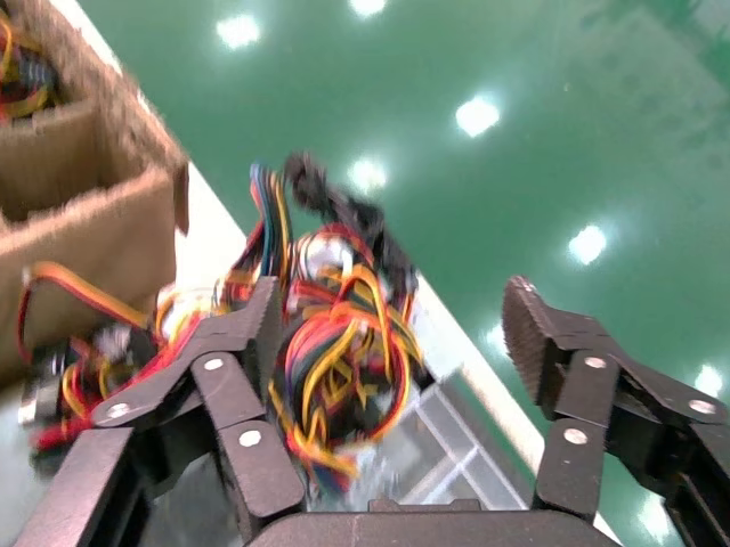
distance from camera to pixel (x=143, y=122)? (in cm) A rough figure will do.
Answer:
approx. 30 cm
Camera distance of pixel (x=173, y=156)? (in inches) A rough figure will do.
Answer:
approx. 11 in
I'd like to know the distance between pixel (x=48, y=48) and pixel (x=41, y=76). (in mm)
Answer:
approx. 20 mm
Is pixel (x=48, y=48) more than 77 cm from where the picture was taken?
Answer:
nope
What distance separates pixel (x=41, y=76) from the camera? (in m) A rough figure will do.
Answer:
approx. 0.34 m
